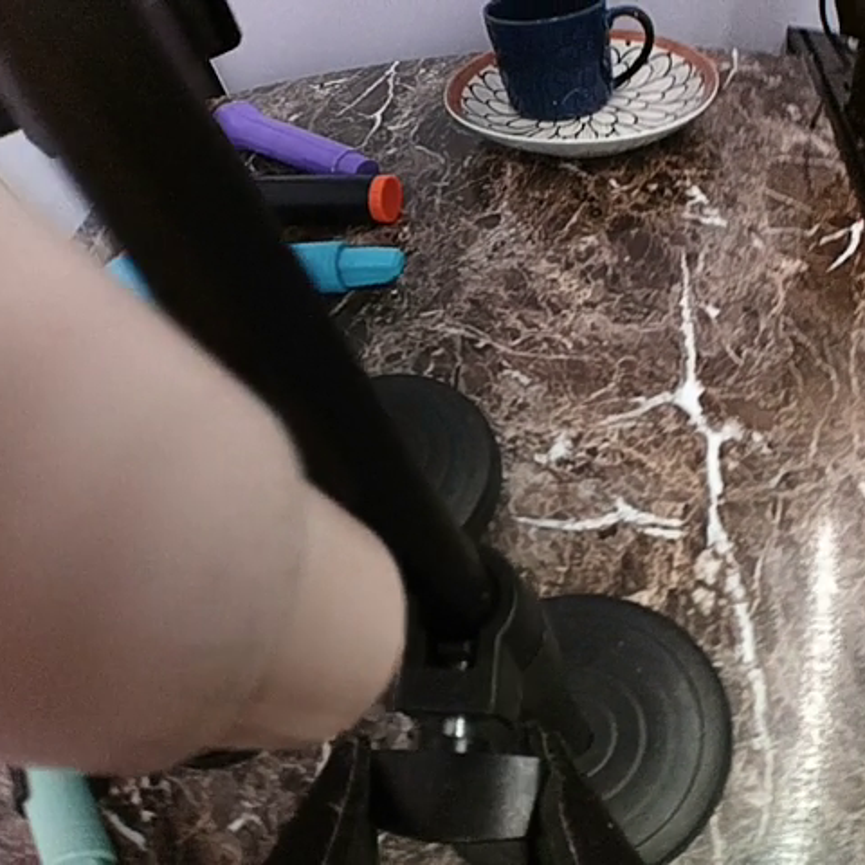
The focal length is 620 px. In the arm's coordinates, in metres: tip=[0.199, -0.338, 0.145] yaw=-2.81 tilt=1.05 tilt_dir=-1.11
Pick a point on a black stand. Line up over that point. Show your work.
Black stand: pixel (528, 766)
Going straight down, the gripper lands at: (450, 763)
Offset right in the image ≈ 0.015 m
Offset up in the image ≈ -0.003 m
Image right, in the arm's axes = (cos(yaw), sin(yaw)) = (cos(-2.81), sin(-2.81)) = (-0.946, -0.326)
Image up, in the arm's axes = (-sin(yaw), cos(yaw)) = (0.326, -0.946)
Move = offset right × image right + offset up × image up = 0.015 × (-0.946, -0.326) + (-0.003) × (0.326, -0.946) = (-0.015, -0.002) m
New position = tip + move = (0.199, -0.338) + (-0.015, -0.002) = (0.184, -0.340) m
Distance to move = √((-0.015)² + (-0.002)²) = 0.015 m
Already lined up (within 0.02 m)? 0.015 < 0.02, so yes
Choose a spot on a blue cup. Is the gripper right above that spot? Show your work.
Blue cup: pixel (552, 45)
Going straight down, the gripper lands at: (450, 763)
Offset right in the image ≈ 0.070 m
Offset up in the image ≈ 0.411 m
Image right, in the arm's axes = (cos(yaw), sin(yaw)) = (cos(-2.81), sin(-2.81)) = (-0.946, -0.326)
Image up, in the arm's axes = (-sin(yaw), cos(yaw)) = (0.326, -0.946)
Move = offset right × image right + offset up × image up = 0.070 × (-0.946, -0.326) + 0.411 × (0.326, -0.946) = (0.068, -0.412) m
New position = tip + move = (0.199, -0.338) + (0.068, -0.412) = (0.267, -0.750) m
Distance to move = √(0.068² + (-0.412)²) = 0.418 m
Lined up (within 0.02 m)? 0.418 ≥ 0.02, so no
